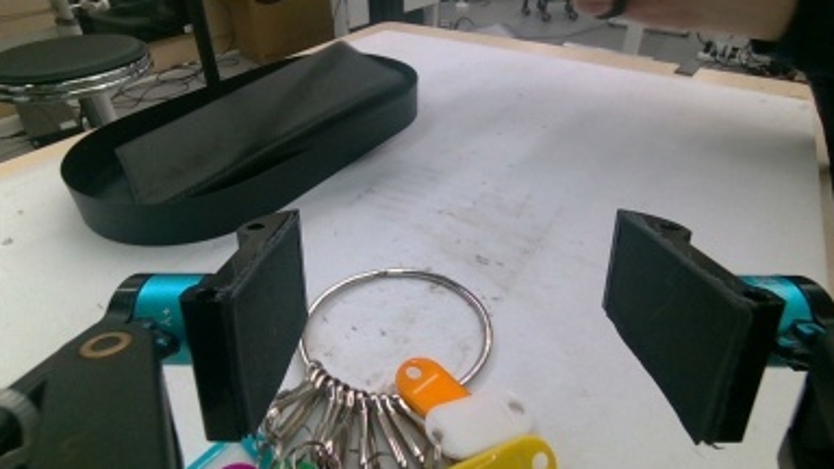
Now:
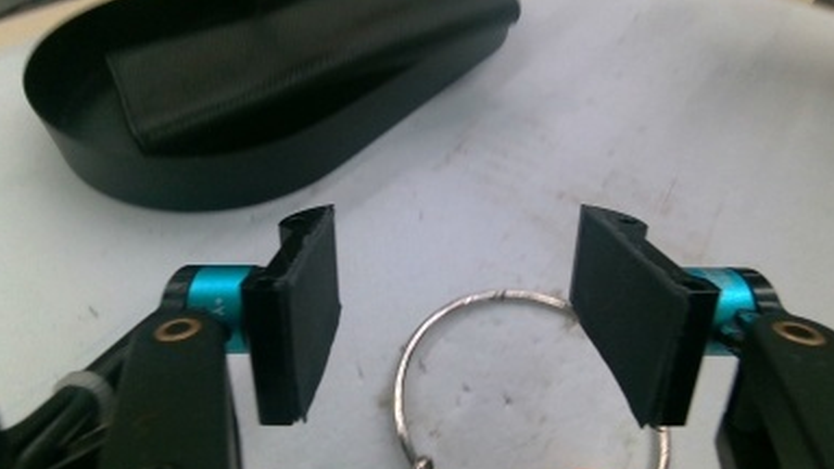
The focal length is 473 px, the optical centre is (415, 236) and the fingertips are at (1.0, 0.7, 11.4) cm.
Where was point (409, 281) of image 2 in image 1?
[320, 270]
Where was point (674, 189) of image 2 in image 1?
[527, 201]
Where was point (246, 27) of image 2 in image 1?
[216, 120]
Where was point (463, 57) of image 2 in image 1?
[375, 130]
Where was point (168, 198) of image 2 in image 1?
[156, 235]
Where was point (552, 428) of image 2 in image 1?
[412, 345]
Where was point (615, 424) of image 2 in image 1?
[457, 340]
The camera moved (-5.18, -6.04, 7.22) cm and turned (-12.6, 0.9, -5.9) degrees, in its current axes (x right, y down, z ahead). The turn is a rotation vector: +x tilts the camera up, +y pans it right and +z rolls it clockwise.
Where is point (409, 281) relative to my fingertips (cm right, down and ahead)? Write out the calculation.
Match in image 1: (320, 270)
Lens distortion: small
Corrected for the turn = (320, 270) rotated by (12.6, -0.9, 5.9) degrees = (314, 155)
Shift in y = 155 - 281 = -126 px
Pixels from centre = 155 - 236 = -81 px
Depth = (focal length × move down - pixels from centre × move ahead) / shift = (473 × (-6.04) - (-81) × 7.22) / (-126) = (-2856.92 - (-584.82)) / (-126) = -2272.1 / (-126) = 18.0 cm
Right of the camera = (x - centre x) × depth / focal length = (409 - 415) × 18.0 / 473 = -0.2 cm
Down from the camera = (y - centre y) × depth / focal length = (281 - 236) × 18.0 / 473 = 1.7 cm
From the fingertips = (right, down, depth) - fingertips = (-0.2, 1.7, 18.0) - (1.0, 0.7, 11.4) = (-1.2, 1.0, 6.6) cm
Would closing now pinch that exact spot? no
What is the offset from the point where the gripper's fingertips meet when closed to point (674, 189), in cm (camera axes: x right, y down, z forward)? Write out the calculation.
Match in image 1: (527, 201)
Lens distortion: small
Corrected for the turn = (527, 201) rotated by (12.6, -0.9, 5.9) degrees = (532, 105)
Shift in x = 532 - 674 = -142 px
Pixels from centre = 532 - 415 = 117 px
Depth = (focal length × move right - pixels from centre × move ahead) / shift = (473 × (-5.18) - 117 × 7.22) / (-142) = (-2450.14 - 844.74) / (-142) = -3294.88 / (-142) = 23.2 cm
Right of the camera = (x - centre x) × depth / focal length = (674 - 415) × 23.2 / 473 = 12.7 cm
Down from the camera = (y - centre y) × depth / focal length = (189 - 236) × 23.2 / 473 = -2.3 cm
From the fingertips = (right, down, depth) - fingertips = (12.7, -2.3, 23.2) - (1.0, 0.7, 11.4) = (11.7, -3.0, 11.8) cm
Would closing now pinch that exact spot? no
